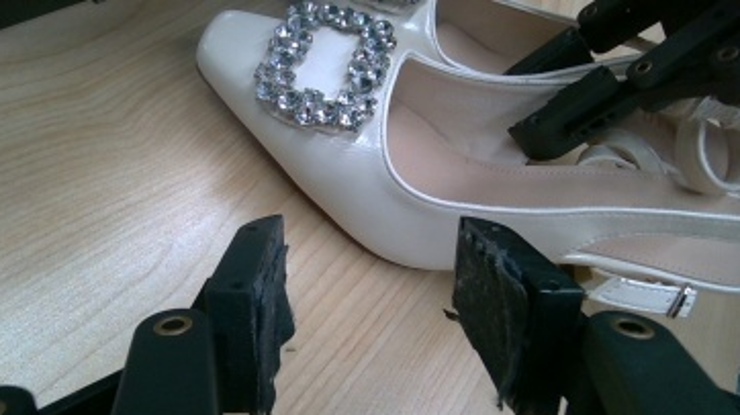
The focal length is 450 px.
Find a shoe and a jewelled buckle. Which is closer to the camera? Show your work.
Shoe: pixel (428, 166), depth ≈ 19.5 cm
Jewelled buckle: pixel (301, 107), depth ≈ 14.5 cm
Compare the depths: 14.5 < 19.5
Closer: jewelled buckle
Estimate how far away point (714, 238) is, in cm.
15.5
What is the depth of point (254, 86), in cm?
15.2
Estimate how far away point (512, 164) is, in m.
0.19
